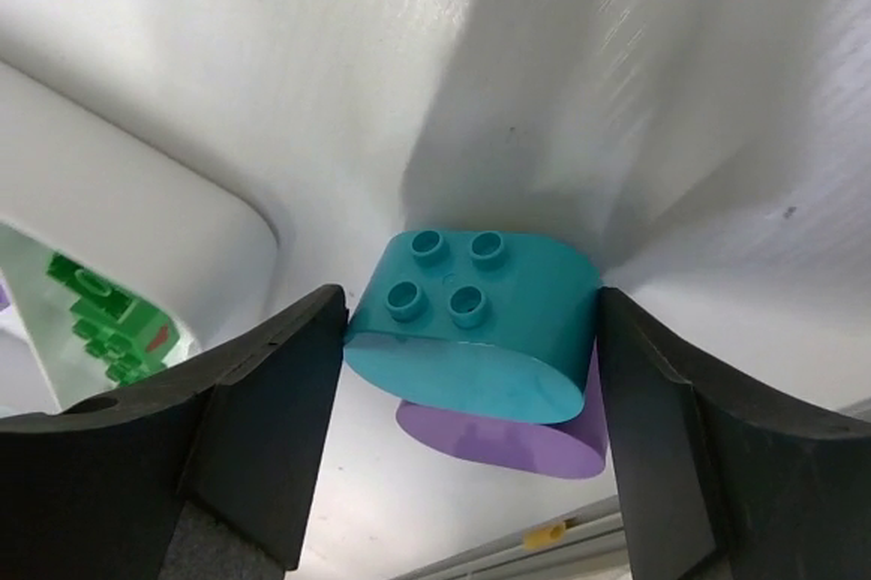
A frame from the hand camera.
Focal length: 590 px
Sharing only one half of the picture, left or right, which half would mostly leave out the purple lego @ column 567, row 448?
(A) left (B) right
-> A
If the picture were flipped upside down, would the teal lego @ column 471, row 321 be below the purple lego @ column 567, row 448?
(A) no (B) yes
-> B
